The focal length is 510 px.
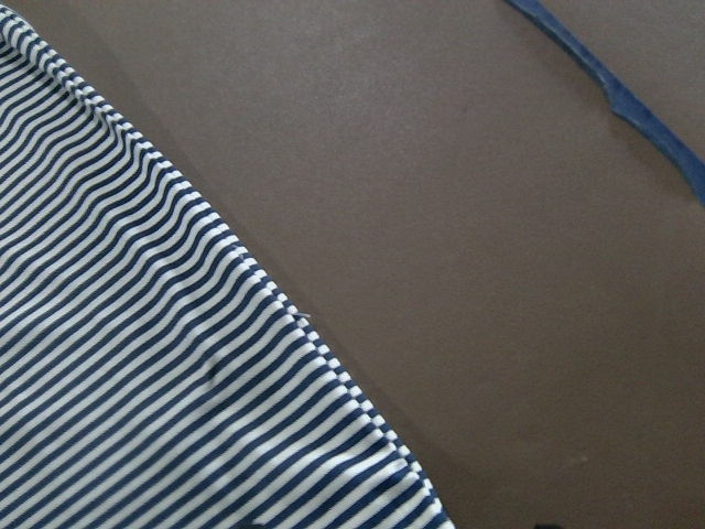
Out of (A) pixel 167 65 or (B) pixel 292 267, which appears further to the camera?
(A) pixel 167 65

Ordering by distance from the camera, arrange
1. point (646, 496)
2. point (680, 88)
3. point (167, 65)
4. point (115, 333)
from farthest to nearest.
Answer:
point (167, 65), point (115, 333), point (680, 88), point (646, 496)

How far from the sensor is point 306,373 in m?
0.178

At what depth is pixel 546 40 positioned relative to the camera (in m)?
0.192

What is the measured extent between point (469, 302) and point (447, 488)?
0.063 metres

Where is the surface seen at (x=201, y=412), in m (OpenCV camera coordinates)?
(-0.056, 0.055, 0.187)

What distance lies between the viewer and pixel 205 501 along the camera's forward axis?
0.178 m

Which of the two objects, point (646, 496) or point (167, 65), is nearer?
point (646, 496)

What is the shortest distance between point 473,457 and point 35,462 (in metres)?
0.165

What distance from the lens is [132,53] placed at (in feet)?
0.758

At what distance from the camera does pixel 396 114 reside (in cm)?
19.9

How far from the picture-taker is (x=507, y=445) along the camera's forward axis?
0.168 m

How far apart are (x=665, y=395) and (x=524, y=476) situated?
52mm

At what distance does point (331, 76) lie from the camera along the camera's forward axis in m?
0.208

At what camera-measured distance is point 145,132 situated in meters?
0.222

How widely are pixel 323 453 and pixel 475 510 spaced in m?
0.053

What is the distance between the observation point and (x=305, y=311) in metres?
0.191

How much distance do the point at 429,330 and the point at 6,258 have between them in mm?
181

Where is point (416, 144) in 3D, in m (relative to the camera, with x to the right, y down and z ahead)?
(0.024, -0.045, 0.195)

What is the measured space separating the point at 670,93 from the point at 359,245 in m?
0.122

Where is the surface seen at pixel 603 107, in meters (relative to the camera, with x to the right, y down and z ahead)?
(0.090, -0.056, 0.183)

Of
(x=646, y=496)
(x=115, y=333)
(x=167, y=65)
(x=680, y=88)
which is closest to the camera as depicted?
(x=646, y=496)

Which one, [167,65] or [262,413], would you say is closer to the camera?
[262,413]
